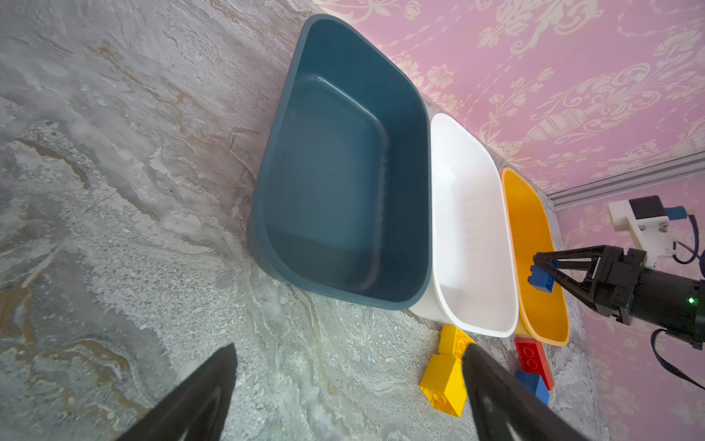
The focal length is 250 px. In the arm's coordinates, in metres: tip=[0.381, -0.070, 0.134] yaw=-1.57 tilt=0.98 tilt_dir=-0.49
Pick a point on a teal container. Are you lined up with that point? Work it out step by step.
Teal container: at (339, 222)
Where the gripper would land if lowered straight down: (253, 338)
Gap right in the picture ≈ 0.071 m
Gap up in the picture ≈ 0.098 m
Picture right, in the arm's axes = (cos(yaw), sin(yaw)) = (cos(-1.57), sin(-1.57)) = (0.001, -1.000)
Picture up, in the arm's axes = (-sin(yaw), cos(yaw)) = (1.000, 0.001)
Move = gap right × picture right + gap up × picture up = 0.071 × (0.001, -1.000) + 0.098 × (1.000, 0.001) = (0.098, -0.071) m
New position = tip + move = (0.381, -0.070) + (0.098, -0.071) = (0.479, -0.141) m
Length of the move = √(0.098² + (-0.071)²) = 0.121 m
Lined up (within 0.02 m)? 0.121 ≥ 0.02, so no
